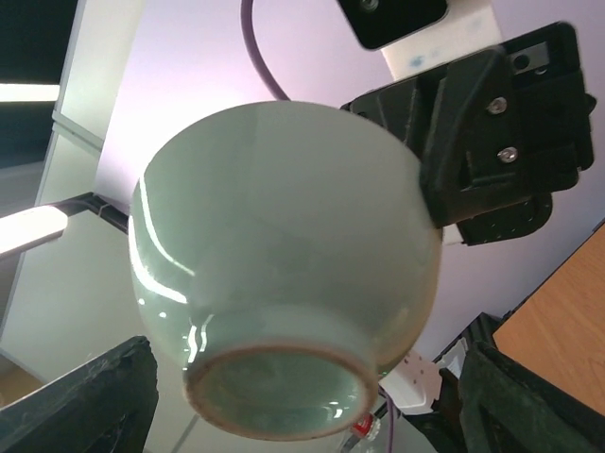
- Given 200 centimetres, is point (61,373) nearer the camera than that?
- yes
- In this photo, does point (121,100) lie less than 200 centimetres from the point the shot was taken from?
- yes
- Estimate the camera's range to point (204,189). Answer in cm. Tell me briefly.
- Depth: 10.1 centimetres.
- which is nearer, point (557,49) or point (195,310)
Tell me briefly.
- Point (195,310), I think.
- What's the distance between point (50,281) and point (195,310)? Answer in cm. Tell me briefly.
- I'd say 132.5 centimetres.
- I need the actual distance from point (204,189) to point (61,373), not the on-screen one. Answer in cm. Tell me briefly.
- It's about 154.6 centimetres.
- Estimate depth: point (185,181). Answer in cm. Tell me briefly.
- Looks like 10.4 centimetres.
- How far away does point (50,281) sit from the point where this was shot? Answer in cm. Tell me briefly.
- Estimated at 116.0 centimetres.
